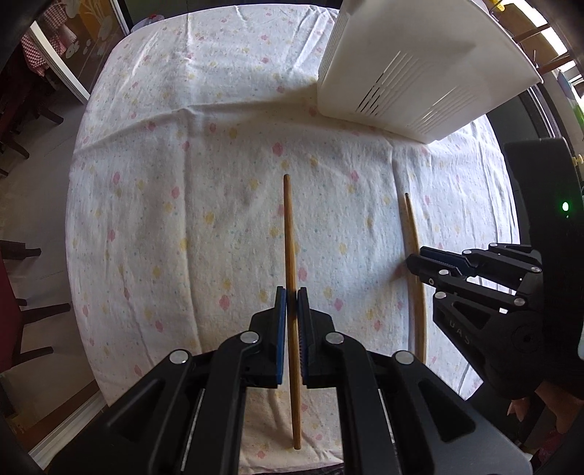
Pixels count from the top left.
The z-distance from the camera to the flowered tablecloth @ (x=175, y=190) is 15.5 cm.
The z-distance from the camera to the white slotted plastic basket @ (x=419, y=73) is 10.0 cm.
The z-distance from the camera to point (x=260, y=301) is 15.9 cm.
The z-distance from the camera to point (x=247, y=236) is 16.2 cm.
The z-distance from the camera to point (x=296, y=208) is 16.9 cm.
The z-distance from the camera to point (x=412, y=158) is 18.5 cm.
